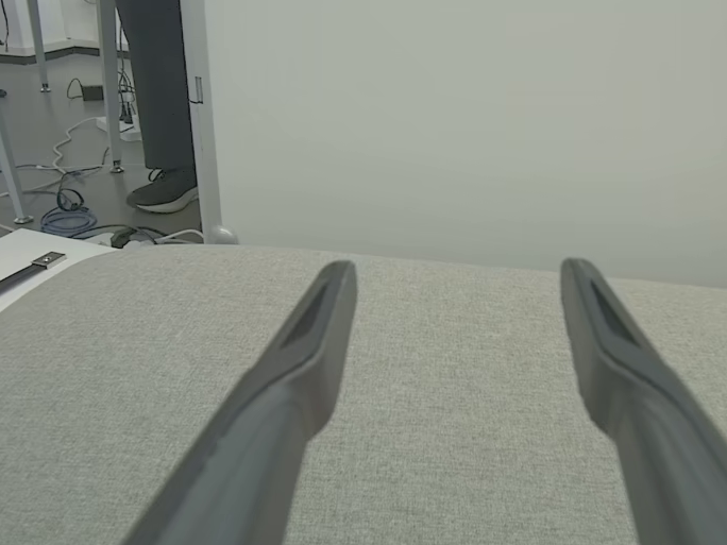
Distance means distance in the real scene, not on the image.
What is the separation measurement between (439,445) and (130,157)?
165.5cm

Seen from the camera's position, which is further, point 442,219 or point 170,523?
point 442,219

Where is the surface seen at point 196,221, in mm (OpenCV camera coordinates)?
(-408, -129, 1342)

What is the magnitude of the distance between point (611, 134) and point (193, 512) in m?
0.680

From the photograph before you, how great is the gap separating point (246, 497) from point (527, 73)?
0.635 meters

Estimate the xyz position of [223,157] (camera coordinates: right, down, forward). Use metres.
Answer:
(-0.190, -0.159, 0.738)

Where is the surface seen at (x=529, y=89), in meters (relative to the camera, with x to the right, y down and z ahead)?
(0.204, -0.227, 0.609)

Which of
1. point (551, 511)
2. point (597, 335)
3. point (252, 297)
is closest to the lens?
point (597, 335)

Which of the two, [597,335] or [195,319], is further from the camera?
[195,319]

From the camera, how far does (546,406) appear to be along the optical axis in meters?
0.321

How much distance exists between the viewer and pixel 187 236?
1248 mm

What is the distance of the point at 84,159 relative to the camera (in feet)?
5.596

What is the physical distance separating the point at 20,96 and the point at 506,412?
261.6 cm

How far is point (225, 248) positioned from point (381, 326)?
0.216 metres

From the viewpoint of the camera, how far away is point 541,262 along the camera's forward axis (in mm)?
728

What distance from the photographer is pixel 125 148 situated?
1730 mm

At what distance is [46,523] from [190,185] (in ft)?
4.008

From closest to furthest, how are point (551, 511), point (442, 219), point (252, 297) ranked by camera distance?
1. point (551, 511)
2. point (252, 297)
3. point (442, 219)

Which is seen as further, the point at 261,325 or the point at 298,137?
the point at 298,137

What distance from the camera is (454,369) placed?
351mm

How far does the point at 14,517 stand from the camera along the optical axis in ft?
0.890

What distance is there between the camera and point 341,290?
98 mm

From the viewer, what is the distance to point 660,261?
69.4cm
